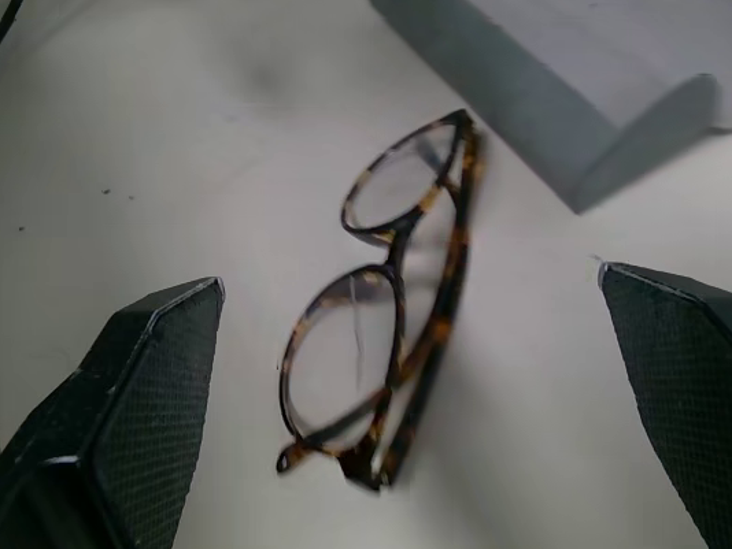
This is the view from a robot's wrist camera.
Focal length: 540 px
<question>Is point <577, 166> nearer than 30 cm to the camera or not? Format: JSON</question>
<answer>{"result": true}</answer>
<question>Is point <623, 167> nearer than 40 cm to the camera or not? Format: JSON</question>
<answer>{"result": true}</answer>
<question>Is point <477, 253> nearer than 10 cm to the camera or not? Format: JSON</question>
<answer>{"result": false}</answer>
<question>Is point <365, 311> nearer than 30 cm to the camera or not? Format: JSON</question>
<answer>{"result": true}</answer>
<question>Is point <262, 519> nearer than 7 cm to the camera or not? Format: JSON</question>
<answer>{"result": false}</answer>
